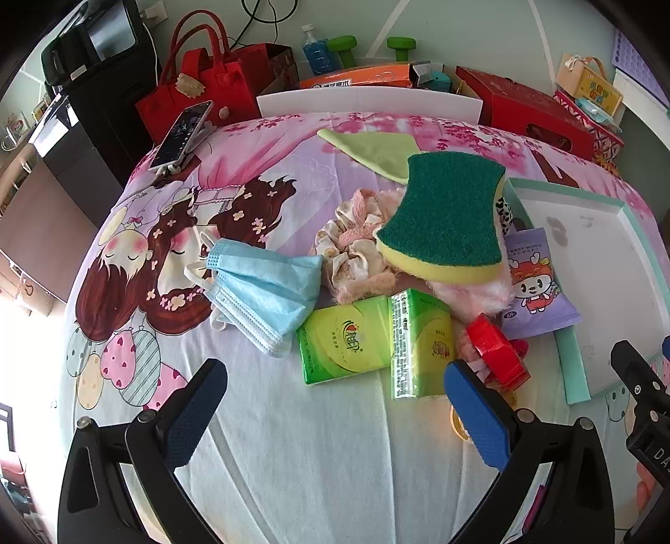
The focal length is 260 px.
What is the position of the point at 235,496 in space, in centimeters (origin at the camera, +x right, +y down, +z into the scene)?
(-7.0, 14.9, 13.0)

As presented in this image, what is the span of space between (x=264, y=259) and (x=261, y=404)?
101 mm

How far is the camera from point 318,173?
0.27 metres

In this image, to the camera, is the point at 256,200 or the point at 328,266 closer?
the point at 328,266

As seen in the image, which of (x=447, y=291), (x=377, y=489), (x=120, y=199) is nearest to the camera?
(x=377, y=489)

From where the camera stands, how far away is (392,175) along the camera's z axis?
0.823 feet

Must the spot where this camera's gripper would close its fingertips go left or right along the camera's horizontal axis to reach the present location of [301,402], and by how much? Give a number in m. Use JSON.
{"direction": "left", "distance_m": 0.022}

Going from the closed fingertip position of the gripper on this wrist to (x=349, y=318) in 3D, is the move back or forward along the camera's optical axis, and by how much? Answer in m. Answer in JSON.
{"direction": "forward", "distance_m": 0.034}

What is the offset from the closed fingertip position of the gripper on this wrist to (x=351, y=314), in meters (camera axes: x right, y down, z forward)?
(0.012, -0.018, 0.035)

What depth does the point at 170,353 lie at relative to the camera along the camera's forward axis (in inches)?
7.33

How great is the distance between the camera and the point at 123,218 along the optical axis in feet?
0.85

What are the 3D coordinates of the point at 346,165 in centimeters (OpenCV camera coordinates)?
(1.5, -14.2, 27.3)

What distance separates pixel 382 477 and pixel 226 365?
0.453 ft

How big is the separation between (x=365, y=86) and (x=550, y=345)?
44.7 centimetres

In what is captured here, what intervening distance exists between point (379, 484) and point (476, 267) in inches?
5.77

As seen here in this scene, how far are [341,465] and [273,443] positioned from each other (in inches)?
1.91

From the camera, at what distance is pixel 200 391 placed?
81 millimetres

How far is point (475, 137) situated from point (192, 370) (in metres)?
0.46

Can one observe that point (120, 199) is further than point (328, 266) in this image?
Yes

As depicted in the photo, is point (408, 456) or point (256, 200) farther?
point (256, 200)

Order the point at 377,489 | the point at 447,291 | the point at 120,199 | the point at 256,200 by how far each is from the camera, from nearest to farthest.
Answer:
the point at 377,489, the point at 447,291, the point at 256,200, the point at 120,199

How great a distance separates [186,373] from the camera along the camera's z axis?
0.580 ft

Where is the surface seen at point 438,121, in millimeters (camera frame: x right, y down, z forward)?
(168, -266, 325)

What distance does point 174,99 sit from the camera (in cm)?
35.3

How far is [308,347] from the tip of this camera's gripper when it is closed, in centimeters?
3.2

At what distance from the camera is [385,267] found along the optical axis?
17.8 cm

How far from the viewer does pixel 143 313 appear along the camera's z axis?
208mm
